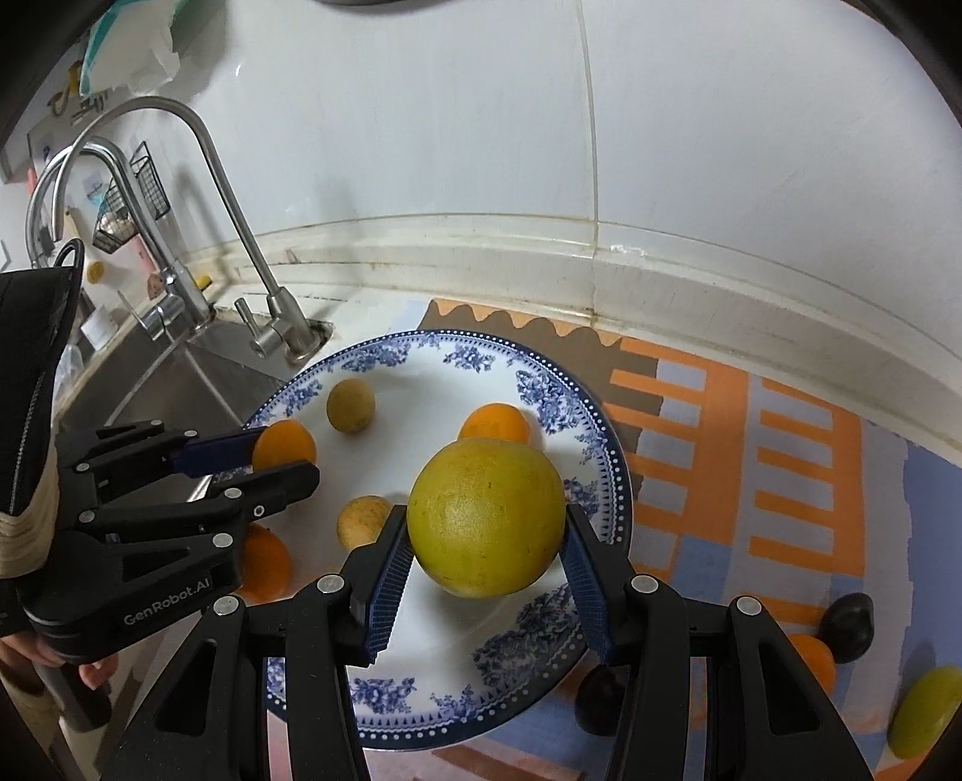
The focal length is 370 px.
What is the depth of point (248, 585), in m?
0.112
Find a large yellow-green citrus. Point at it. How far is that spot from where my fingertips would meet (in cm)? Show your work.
Where the fingertips would meet: pixel (490, 515), depth ≈ 12.9 cm
Large yellow-green citrus: pixel (487, 517), depth ≈ 9.0 cm
Forward = object depth - fingertip depth = 9.0 - 12.9 = -3.9 cm
Right of the fingertips ≈ -0.1 cm
Down from the fingertips ≈ -1.1 cm
Distance = √(forward² + right² + down²) = √((-3.9)² + (-0.1)² + (-1.1)²) = 4.1 cm
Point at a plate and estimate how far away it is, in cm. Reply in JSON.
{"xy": [542, 397], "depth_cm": 17.9}
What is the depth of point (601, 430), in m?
0.158
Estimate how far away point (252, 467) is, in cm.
15.1
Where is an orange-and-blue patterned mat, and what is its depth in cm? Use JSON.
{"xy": [800, 457], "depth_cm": 13.9}
